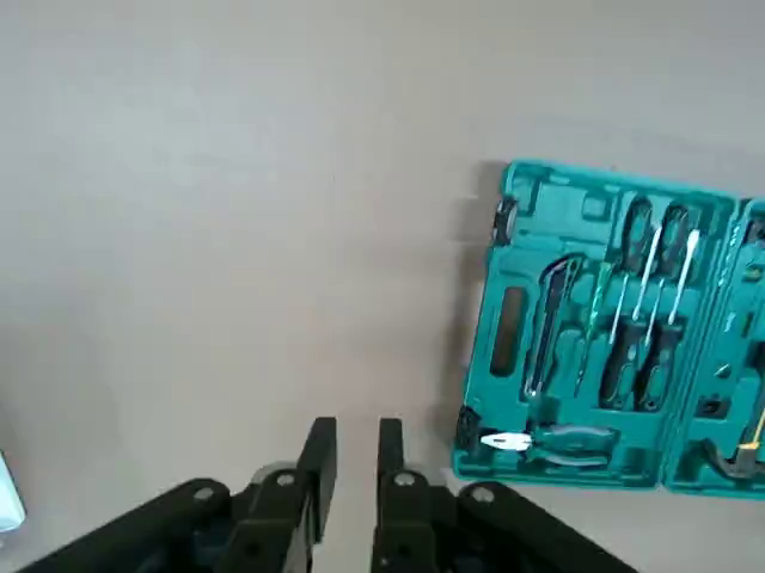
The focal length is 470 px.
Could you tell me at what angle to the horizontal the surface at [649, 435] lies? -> 6°
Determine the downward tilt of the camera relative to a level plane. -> 78°
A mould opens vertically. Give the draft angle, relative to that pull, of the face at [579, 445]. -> 88°
